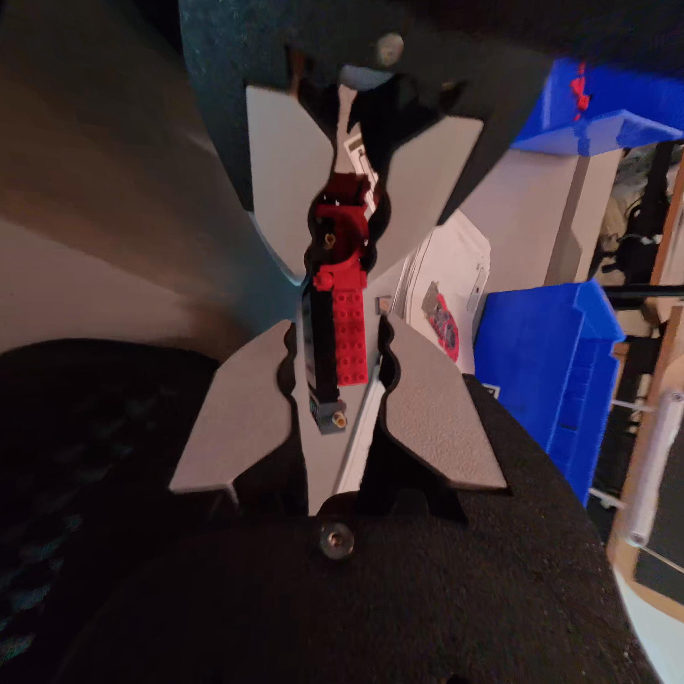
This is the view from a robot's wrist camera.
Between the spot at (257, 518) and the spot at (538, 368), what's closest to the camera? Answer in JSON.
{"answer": "spot at (257, 518)"}
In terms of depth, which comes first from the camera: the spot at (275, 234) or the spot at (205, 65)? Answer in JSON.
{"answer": "spot at (205, 65)"}
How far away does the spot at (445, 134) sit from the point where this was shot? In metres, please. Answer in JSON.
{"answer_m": 0.090}
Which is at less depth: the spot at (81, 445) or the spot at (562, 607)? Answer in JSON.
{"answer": "spot at (562, 607)"}
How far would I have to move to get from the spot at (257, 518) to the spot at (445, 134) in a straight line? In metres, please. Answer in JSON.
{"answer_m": 0.116}
